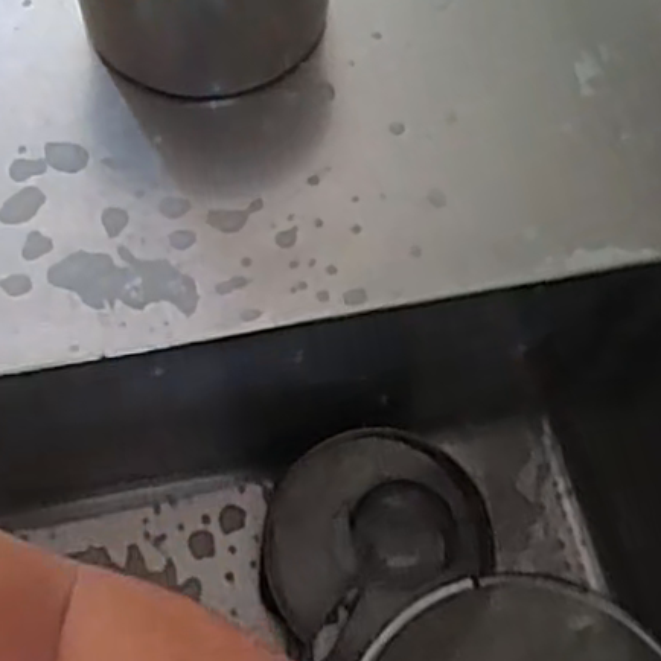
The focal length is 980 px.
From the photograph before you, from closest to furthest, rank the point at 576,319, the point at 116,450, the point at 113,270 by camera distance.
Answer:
the point at 113,270
the point at 576,319
the point at 116,450

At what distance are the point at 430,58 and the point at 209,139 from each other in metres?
0.147

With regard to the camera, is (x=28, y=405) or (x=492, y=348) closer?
(x=28, y=405)

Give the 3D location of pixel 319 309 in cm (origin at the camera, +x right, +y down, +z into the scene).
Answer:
(-0.7, -1.2, 53.6)

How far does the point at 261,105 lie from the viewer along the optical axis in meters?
0.593

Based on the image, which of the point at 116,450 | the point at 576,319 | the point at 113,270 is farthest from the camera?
the point at 116,450

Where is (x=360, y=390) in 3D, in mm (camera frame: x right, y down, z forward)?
(19, 40, 683)

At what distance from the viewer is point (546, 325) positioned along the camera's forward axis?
2.036 feet

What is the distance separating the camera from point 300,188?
0.567m

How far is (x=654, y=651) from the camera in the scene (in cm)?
68.3

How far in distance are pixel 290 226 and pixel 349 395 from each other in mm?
170

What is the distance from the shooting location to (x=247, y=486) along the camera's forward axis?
0.781 meters

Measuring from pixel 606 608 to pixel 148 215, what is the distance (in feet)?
1.313

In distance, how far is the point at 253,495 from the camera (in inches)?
30.84

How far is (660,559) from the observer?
71.7 cm

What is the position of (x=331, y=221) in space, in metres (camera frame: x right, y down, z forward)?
(0.000, -0.063, 0.560)

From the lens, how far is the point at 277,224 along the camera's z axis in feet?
1.825

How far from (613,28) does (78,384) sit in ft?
1.305

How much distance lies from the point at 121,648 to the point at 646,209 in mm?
406

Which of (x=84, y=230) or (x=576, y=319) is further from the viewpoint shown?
(x=576, y=319)

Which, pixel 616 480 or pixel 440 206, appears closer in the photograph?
pixel 440 206

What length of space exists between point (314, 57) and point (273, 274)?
148 mm

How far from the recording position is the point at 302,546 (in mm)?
758
